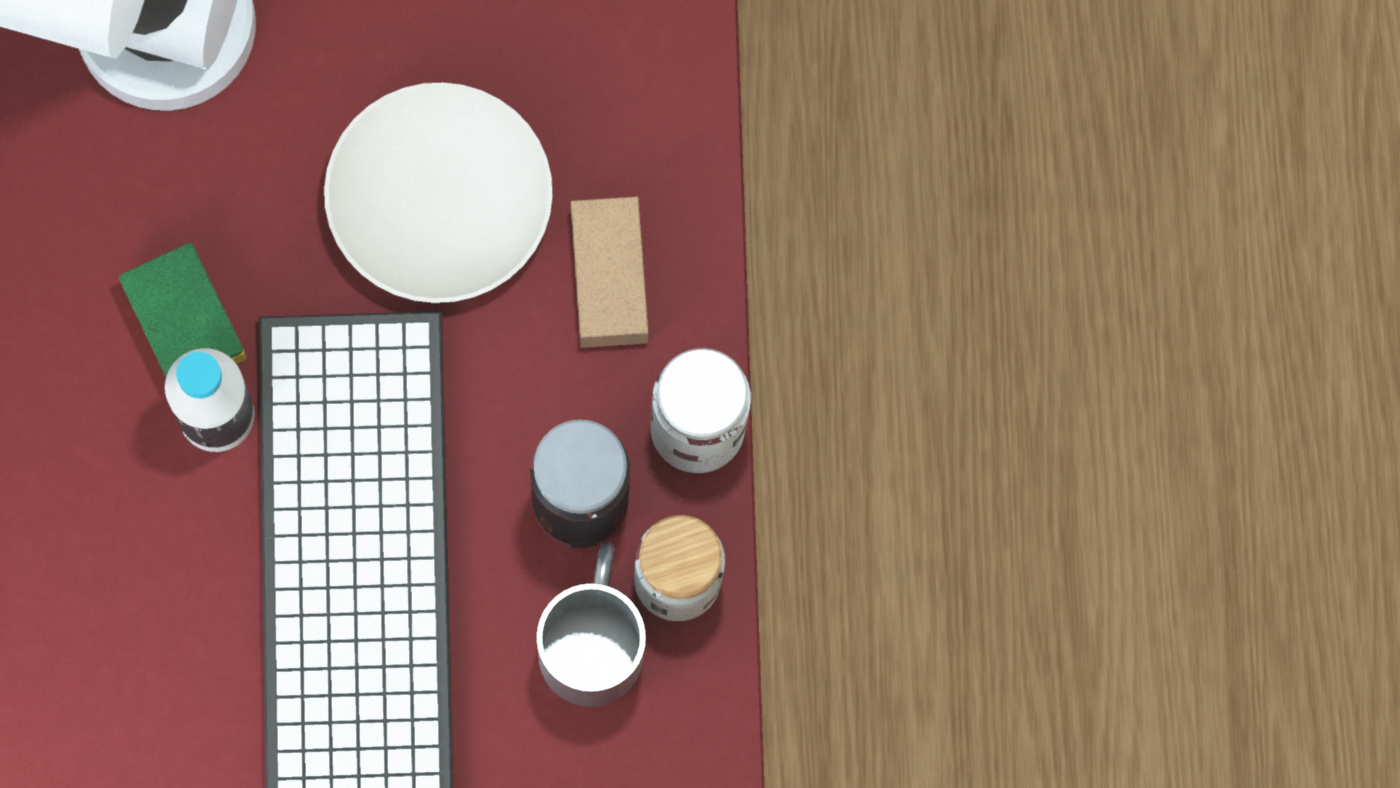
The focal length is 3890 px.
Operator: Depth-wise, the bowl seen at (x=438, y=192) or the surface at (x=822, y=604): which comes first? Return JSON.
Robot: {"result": "bowl seen at (x=438, y=192)"}
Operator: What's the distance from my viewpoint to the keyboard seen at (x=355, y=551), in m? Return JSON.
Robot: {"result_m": 2.73}
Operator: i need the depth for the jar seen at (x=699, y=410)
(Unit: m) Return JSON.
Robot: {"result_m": 2.65}
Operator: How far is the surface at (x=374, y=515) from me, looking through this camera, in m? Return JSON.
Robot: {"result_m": 2.74}
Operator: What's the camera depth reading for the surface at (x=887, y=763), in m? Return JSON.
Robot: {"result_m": 3.61}
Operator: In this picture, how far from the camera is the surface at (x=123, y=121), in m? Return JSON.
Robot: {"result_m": 2.81}
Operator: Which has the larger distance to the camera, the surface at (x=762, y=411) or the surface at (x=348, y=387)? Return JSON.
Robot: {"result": "surface at (x=762, y=411)"}
